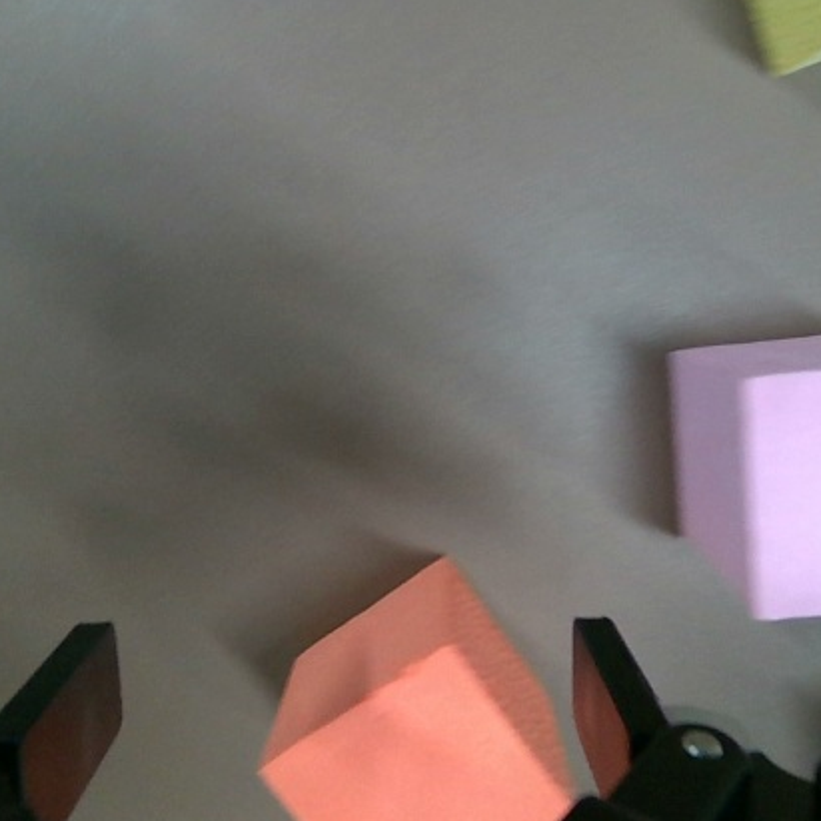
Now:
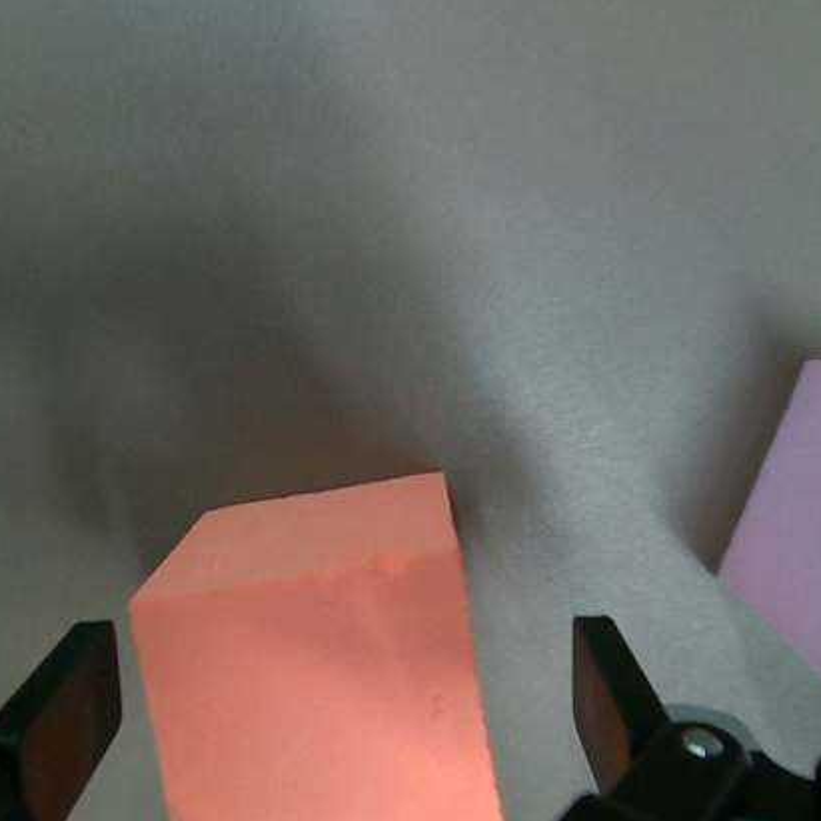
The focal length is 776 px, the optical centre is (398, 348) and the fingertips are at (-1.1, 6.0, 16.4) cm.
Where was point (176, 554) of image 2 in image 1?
[283, 709]
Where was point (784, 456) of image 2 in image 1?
[683, 432]
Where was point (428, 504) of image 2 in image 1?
[437, 592]
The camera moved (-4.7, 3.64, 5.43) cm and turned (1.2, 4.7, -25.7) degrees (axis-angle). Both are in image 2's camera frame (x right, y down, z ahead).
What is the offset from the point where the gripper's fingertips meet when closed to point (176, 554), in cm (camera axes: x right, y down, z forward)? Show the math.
Same point in image 1: (283, 709)
Lens distortion: small
Corrected for the turn = (283, 709) rotated by (-1.2, -4.7, 25.7) degrees = (63, 634)
Shift in x = 63 - 176 = -113 px
Pixels from centre = 63 - 398 = -335 px
Depth = (focal length * move right - pixels from centre * move ahead) / shift = (776 * (-4.7) - (-335) * 5.43) / (-113) = (-3647.2 - (-1819.05)) / (-113) = -1828.15 / (-113) = 16.2 cm
Right of the camera = (x - centre x) * depth / focal length = (176 - 398) * 16.2 / 776 = -4.6 cm
Down from the camera = (y - centre y) * depth / focal length = (554 - 348) * 16.2 / 776 = 4.3 cm
From the fingertips = (right, down, depth) - fingertips = (-4.6, 4.3, 16.2) - (-1.1, 6.0, 16.4) = (-3.5, -1.7, -0.2) cm
Between the fingers? maybe
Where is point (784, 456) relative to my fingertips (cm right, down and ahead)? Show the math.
Same point in image 1: (683, 432)
Lens distortion: small
Corrected for the turn = (683, 432) rotated by (-1.2, -4.7, 25.7) degrees = (550, 545)
Shift in x = 550 - 784 = -234 px
Pixels from centre = 550 - 398 = 152 px
Depth = (focal length * move right - pixels from centre * move ahead) / shift = (776 * (-4.7) - 152 * 5.43) / (-234) = (-3647.2 - 825.36) / (-234) = -4472.56 / (-234) = 19.1 cm
Right of the camera = (x - centre x) * depth / focal length = (784 - 398) * 19.1 / 776 = 9.5 cm
Down from the camera = (y - centre y) * depth / focal length = (456 - 348) * 19.1 / 776 = 2.7 cm
From the fingertips = (right, down, depth) - fingertips = (9.5, 2.7, 19.1) - (-1.1, 6.0, 16.4) = (10.6, -3.3, 2.7) cm
Between the fingers? no
